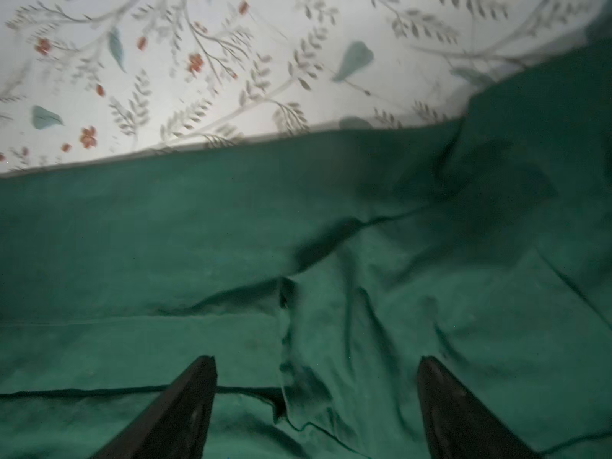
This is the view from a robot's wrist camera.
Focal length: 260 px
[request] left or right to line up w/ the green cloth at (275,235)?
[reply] left
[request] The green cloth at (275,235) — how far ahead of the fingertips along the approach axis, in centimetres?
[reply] 10.1
